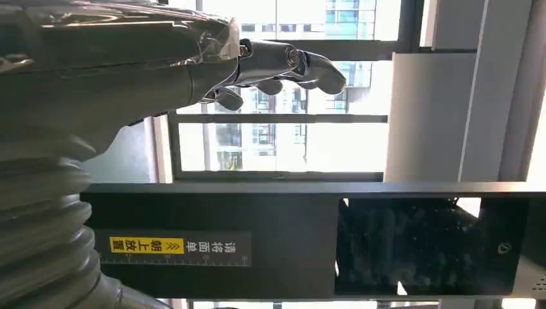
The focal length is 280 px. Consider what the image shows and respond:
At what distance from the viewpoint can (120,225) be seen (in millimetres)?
320

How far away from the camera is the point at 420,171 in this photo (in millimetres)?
2234

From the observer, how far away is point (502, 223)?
31.4cm

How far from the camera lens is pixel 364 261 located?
328 mm

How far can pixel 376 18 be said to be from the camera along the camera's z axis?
222.4cm

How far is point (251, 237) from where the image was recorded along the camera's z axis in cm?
32.2

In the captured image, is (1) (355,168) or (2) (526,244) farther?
(1) (355,168)

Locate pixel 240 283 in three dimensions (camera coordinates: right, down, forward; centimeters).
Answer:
(-4.5, 15.7, 33.6)

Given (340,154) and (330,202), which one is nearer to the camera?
(330,202)

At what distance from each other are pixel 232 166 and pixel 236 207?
222.5 cm

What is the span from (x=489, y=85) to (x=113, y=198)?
8.348ft

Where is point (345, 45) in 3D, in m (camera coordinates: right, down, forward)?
(0.559, -0.900, 2.245)

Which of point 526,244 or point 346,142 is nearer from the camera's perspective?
point 526,244

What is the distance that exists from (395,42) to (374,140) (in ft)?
2.69

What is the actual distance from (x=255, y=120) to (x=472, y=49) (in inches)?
70.32

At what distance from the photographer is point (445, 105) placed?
2147mm

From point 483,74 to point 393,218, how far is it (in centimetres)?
231.0

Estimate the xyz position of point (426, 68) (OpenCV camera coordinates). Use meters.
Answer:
(1.157, -0.673, 2.117)

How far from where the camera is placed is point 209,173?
99.18 inches

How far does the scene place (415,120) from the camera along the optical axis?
7.133 feet

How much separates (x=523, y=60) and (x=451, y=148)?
0.78 meters
